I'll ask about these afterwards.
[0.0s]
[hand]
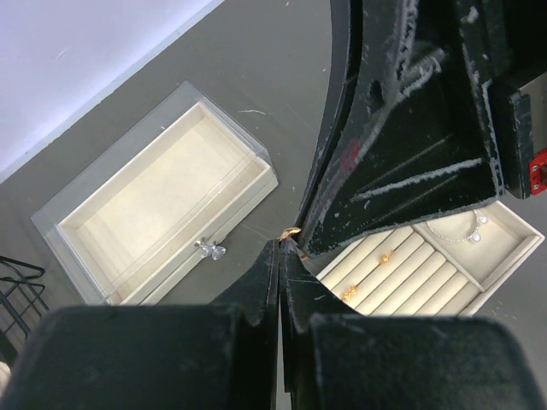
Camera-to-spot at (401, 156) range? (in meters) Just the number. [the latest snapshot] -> 0.118
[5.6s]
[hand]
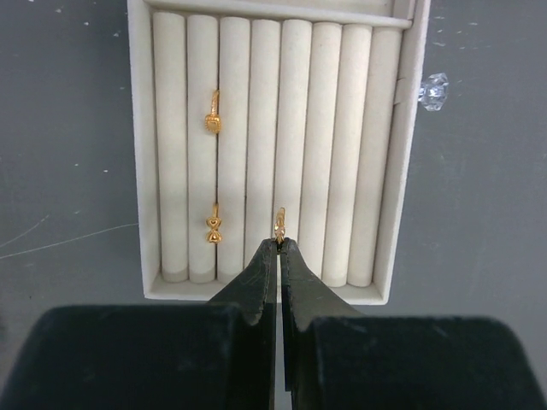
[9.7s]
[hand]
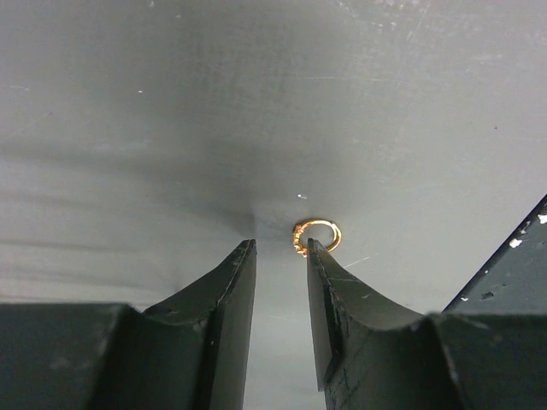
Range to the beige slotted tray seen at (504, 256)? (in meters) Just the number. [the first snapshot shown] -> 0.366
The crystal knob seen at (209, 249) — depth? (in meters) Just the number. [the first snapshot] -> 0.371
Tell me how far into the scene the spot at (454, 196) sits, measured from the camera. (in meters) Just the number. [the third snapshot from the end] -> 0.126
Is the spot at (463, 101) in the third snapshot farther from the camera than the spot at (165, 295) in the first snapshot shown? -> no
